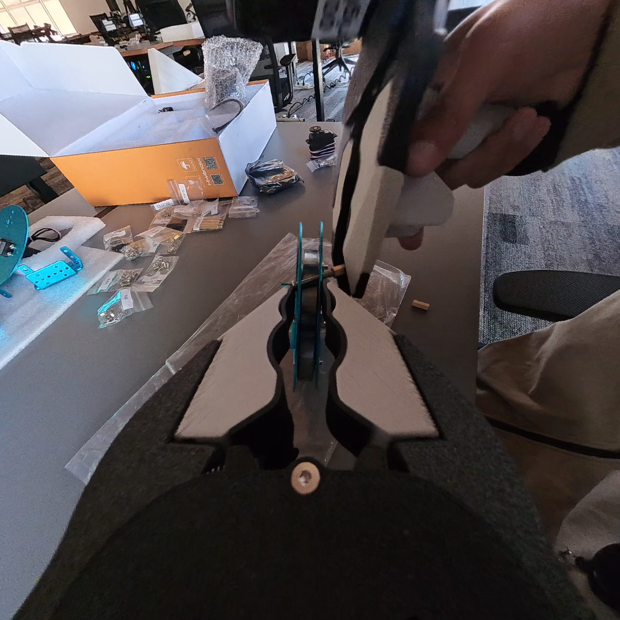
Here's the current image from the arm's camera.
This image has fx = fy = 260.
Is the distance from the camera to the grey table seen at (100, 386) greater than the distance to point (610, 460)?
Yes
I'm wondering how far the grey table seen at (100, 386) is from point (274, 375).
I get 253 millimetres.
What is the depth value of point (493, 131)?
That's 154 millimetres.
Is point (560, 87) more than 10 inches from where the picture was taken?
No
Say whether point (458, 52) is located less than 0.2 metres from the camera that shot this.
Yes
